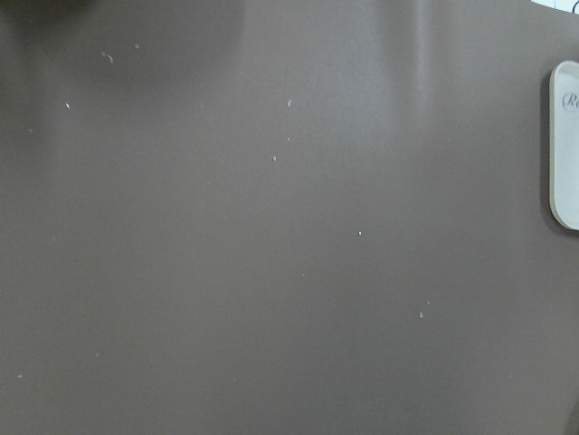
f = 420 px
Answer this for the image: the surface at column 205, row 346 closer to the camera than the surface at column 530, row 273?
[1] Yes
[2] No
[1]
Is the surface at column 105, row 353 less than 160 millimetres away from where the picture was taken?
[1] Yes
[2] No
[2]
Please identify which of the surface at column 251, row 84 and the surface at column 82, row 315 is nearest the camera.
[1] the surface at column 251, row 84
[2] the surface at column 82, row 315
[2]
Let me know the depth of the surface at column 238, row 245.
[1] 647 millimetres
[2] 1100 millimetres
[3] 381 millimetres
[4] 224 millimetres
[3]
